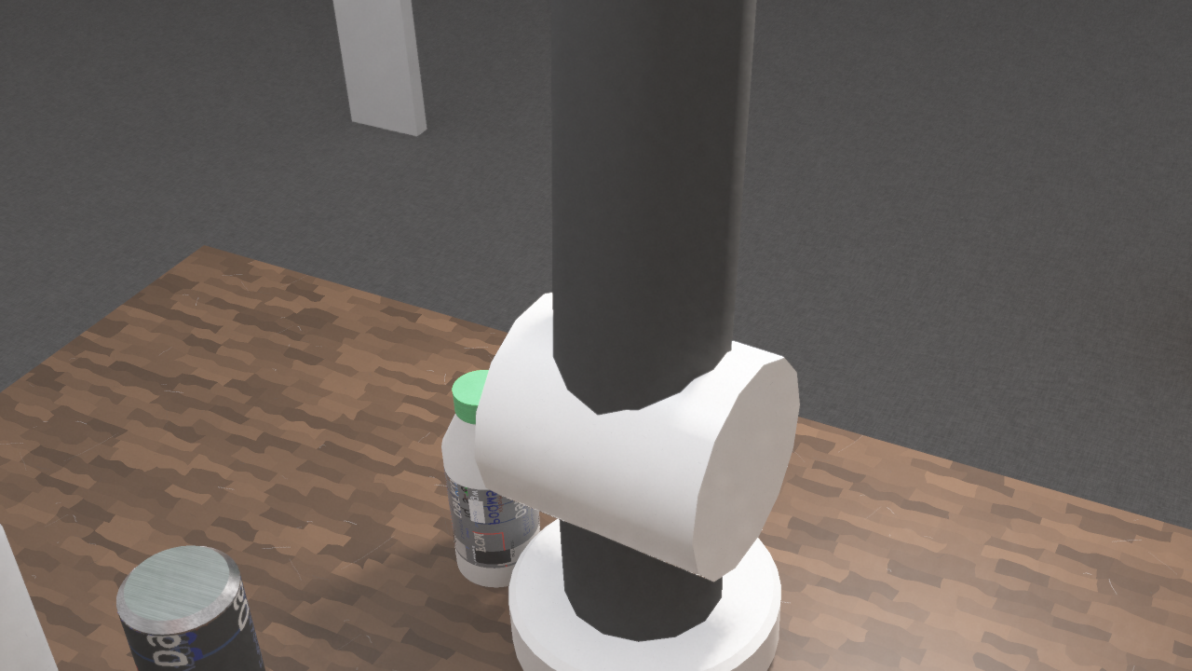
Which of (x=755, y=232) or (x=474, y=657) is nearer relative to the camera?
(x=474, y=657)

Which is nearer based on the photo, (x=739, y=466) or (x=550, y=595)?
(x=739, y=466)

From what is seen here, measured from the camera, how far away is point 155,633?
1.958ft

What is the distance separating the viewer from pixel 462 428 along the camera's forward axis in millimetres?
741

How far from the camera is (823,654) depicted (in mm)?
741

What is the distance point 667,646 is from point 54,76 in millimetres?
3013

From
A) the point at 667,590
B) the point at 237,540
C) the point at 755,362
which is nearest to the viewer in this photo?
the point at 755,362

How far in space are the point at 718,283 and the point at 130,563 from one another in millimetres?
413

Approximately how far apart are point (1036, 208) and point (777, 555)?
202.3cm

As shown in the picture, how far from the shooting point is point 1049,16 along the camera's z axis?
11.026ft

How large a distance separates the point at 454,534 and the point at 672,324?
0.240m

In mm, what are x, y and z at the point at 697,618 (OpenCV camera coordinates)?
(51, 142, 712)

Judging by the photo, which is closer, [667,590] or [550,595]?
[667,590]

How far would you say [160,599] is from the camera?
607 mm

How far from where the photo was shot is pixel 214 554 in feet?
2.062

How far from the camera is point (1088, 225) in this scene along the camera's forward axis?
2.598 metres

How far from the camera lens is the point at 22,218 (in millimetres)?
2782

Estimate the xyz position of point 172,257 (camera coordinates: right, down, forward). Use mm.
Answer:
(-788, -145, 2640)

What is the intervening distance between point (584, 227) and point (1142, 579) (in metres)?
0.396

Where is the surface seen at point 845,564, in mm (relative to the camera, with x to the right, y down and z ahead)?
(139, 128, 794)

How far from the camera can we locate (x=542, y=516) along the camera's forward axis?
836 millimetres

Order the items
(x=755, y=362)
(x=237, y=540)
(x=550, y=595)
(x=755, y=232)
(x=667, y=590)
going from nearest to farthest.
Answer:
(x=755, y=362) < (x=667, y=590) < (x=550, y=595) < (x=237, y=540) < (x=755, y=232)

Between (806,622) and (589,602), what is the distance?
129 mm
